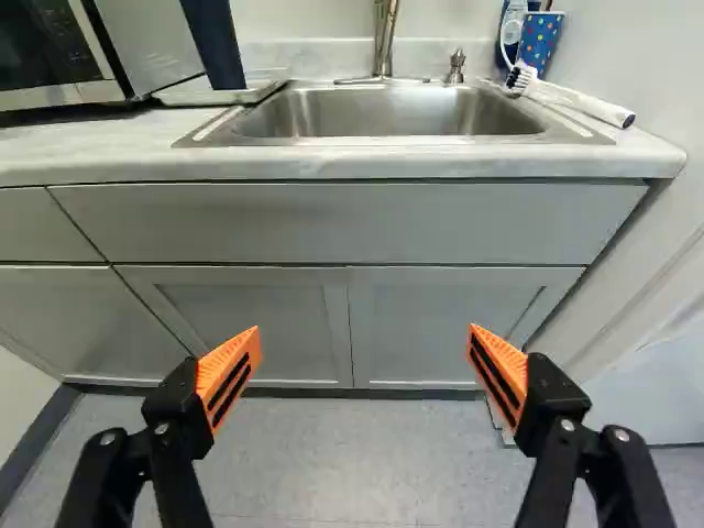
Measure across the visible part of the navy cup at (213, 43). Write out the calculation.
Physical size: about 7.7 cm
Edges: (197, 47), (236, 39)
Apparent size = sqrt((236 - 197)^2 + (47 - 39)^2) = 40 px
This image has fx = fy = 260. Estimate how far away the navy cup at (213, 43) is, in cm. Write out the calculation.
Distance from the camera = focal length * physical size / apparent size = 260 * 7.7 / 40 = 50.0 cm
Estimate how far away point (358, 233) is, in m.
0.433
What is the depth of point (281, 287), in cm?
53.5
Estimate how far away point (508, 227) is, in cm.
42.0
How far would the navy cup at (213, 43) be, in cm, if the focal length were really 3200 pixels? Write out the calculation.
Distance from the camera = focal length * physical size / apparent size = 3200 * 7.7 / 40 = 616.0 cm
